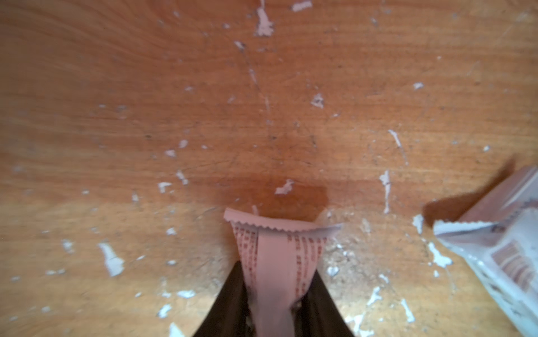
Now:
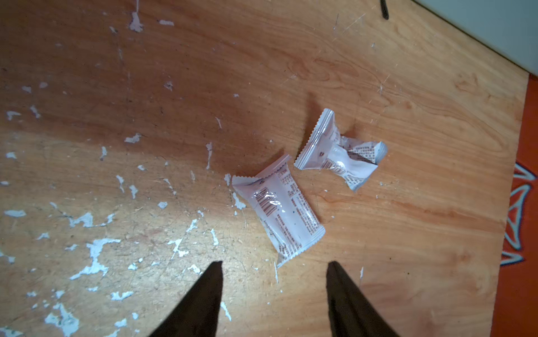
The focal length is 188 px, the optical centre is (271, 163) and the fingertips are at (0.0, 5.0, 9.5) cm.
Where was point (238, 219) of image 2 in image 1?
[441, 283]
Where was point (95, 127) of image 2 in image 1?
[241, 182]
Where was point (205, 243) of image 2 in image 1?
[395, 320]
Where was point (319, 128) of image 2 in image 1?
out of view
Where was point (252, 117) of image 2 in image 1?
[448, 116]
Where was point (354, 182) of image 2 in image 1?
out of view
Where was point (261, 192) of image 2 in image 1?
[503, 248]
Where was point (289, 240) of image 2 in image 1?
out of view
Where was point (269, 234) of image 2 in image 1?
[509, 311]
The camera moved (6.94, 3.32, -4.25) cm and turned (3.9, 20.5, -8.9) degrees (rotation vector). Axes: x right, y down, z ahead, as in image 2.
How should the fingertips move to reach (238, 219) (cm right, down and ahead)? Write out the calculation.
Same point in image 1: (441, 283)
Lens distortion: small
With the camera's turn undone = (441, 283) rotated by (-3.9, -20.5, 8.9) degrees = (333, 292)
Disparity in x = 333 - 238 = 95 px
Pixels from centre = 333 - 271 = 62 px
Depth = (focal length · move right - pixels from centre · move ahead) / disparity = (188 · 6.94 - 62 · (-4.25)) / 95 = (1304.72 - (-263.5)) / 95 = 1568.22 / 95 = 16.5 cm
Right of the camera ≈ -2.9 cm
Down from the camera ≈ 4.6 cm
Offset = (right, down, depth) - fingertips = (-2.9, 4.6, 16.5) - (0.0, 5.0, 9.5) = (-2.9, -0.4, 7.0) cm
Is that point where the fingertips would close? no
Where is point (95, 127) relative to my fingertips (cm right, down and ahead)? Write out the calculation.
Same point in image 1: (241, 182)
Lens distortion: small
With the camera's turn undone = (241, 182) rotated by (-3.9, -20.5, 8.9) degrees = (160, 187)
Disparity in x = 160 - 95 = 65 px
Pixels from centre = 160 - 271 = -111 px
Depth = (focal length · move right - pixels from centre · move ahead) / disparity = (188 · 6.94 - (-111) · (-4.25)) / 65 = (1304.72 - 471.75) / 65 = 832.97 / 65 = 12.8 cm
Right of the camera = (x - centre x) · depth / focal length = (95 - 271) · 12.8 / 188 = -12.0 cm
Down from the camera = (y - centre y) · depth / focal length = (127 - 163) · 12.8 / 188 = -2.5 cm
Offset = (right, down, depth) - fingertips = (-12.0, -2.5, 12.8) - (0.0, 5.0, 9.5) = (-12.0, -7.5, 3.3) cm
Is that point where the fingertips would close? no
